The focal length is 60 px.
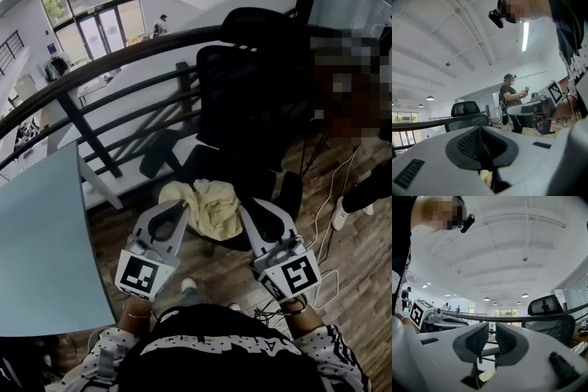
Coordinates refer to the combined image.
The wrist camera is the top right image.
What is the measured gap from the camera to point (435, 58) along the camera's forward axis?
1.639 metres

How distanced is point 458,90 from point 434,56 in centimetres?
245.4

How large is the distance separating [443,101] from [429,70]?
2.716 m

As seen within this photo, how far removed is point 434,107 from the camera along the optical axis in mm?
4243

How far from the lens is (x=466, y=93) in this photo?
332.8 cm

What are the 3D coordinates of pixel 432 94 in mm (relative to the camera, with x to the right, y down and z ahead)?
(-5286, -342, 3792)

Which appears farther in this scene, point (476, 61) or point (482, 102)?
point (482, 102)

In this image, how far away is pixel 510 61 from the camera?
279.3 centimetres

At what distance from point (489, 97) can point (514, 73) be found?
7.808 ft

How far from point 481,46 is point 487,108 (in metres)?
2.770

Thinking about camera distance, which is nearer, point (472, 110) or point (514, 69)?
point (472, 110)

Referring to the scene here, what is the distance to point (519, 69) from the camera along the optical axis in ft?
8.706

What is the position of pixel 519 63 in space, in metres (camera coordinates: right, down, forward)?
(1.579, -1.755, 2.676)

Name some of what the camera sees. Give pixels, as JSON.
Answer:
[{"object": "cloth", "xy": [486, 176]}]

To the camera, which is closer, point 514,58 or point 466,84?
point 514,58

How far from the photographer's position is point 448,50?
155.5 cm

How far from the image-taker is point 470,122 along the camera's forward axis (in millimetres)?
632

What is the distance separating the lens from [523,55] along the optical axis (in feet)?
8.623
